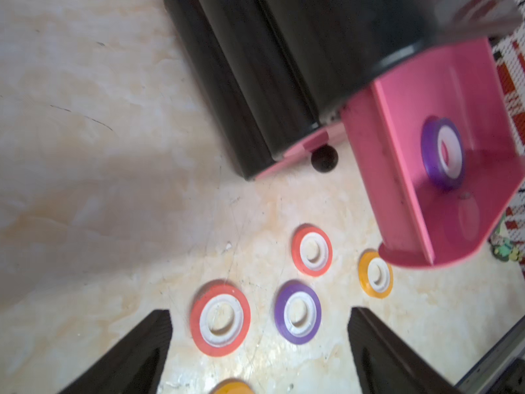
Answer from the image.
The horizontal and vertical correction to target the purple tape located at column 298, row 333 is 4 cm to the right and 13 cm down.
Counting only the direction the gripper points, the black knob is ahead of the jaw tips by 18 cm.
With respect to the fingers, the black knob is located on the right.
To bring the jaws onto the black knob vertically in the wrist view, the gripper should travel 1 cm up.
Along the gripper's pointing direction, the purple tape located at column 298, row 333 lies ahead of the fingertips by 8 cm.
